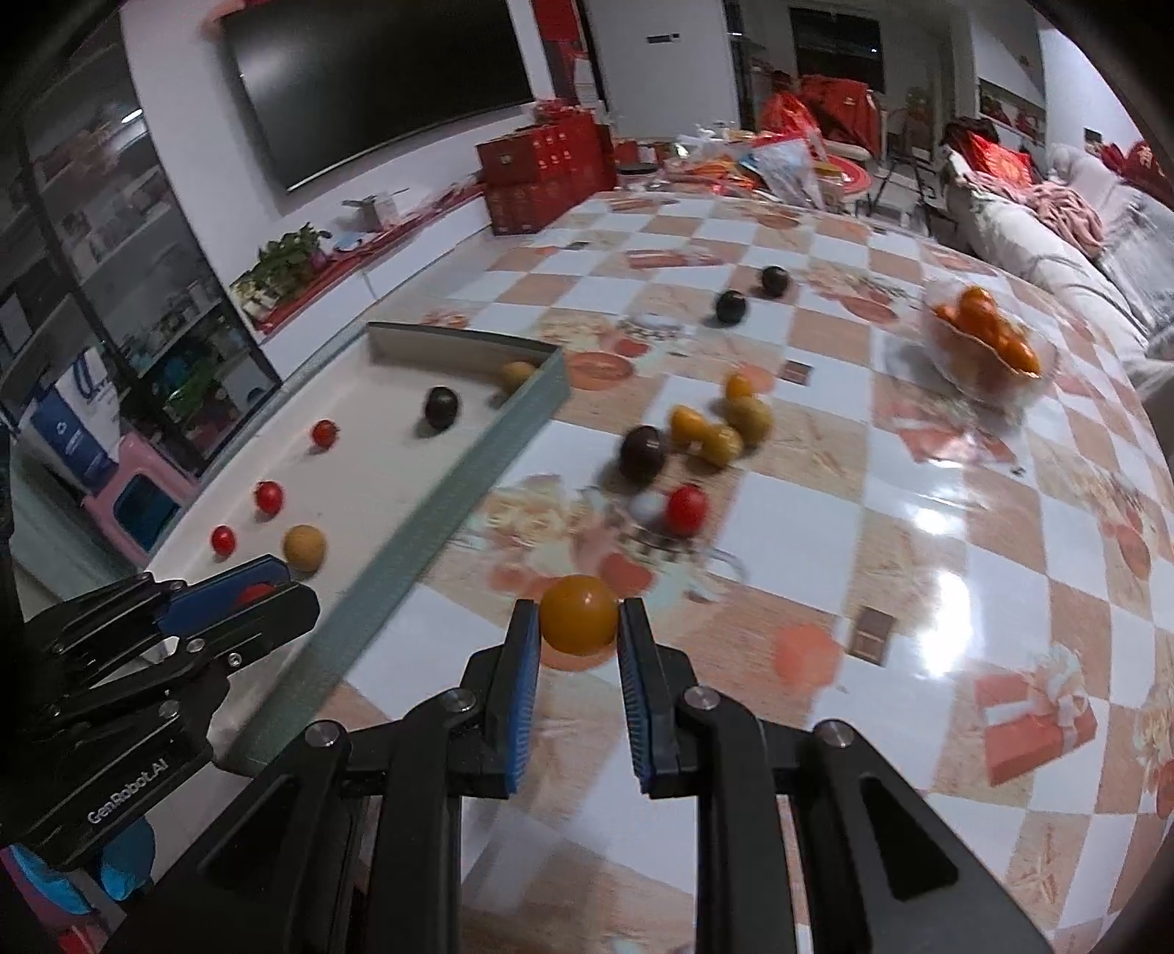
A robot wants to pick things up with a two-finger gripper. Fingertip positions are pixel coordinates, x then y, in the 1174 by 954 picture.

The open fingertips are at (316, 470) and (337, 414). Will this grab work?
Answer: Yes

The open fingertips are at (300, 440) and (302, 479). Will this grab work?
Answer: No

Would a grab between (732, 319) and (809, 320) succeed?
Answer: No

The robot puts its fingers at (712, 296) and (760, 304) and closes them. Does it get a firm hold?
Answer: No

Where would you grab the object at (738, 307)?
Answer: [[690, 313], [769, 316]]

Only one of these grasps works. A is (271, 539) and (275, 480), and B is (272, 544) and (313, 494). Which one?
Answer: A

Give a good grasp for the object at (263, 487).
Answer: [[258, 528], [297, 482]]

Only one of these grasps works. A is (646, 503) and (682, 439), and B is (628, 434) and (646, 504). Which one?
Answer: B

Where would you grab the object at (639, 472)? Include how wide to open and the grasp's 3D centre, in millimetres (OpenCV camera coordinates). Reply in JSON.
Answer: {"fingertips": [[599, 470], [688, 461]], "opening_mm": 46, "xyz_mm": [35, -19, 229]}

